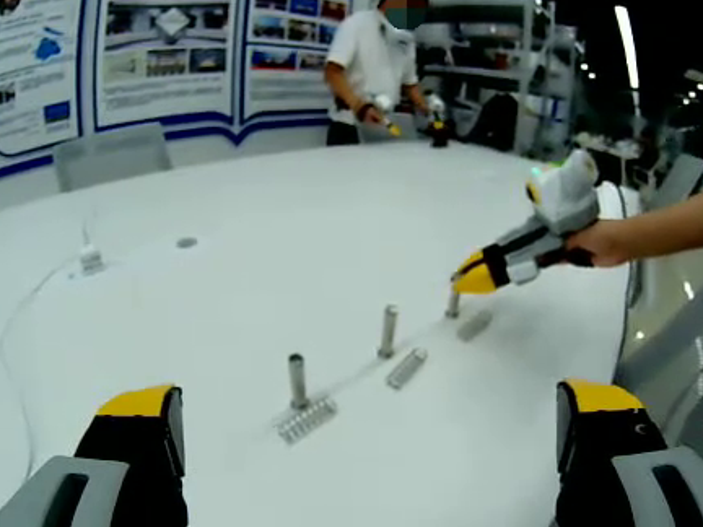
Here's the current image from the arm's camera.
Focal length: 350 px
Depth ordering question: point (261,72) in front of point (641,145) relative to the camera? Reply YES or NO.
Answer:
YES
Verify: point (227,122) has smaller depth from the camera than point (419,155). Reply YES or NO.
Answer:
NO
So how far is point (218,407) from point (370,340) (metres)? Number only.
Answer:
0.17
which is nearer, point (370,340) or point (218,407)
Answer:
point (218,407)
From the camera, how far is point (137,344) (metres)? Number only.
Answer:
0.32
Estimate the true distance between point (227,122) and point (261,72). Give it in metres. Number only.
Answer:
0.43
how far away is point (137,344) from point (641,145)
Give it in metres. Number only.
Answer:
5.31
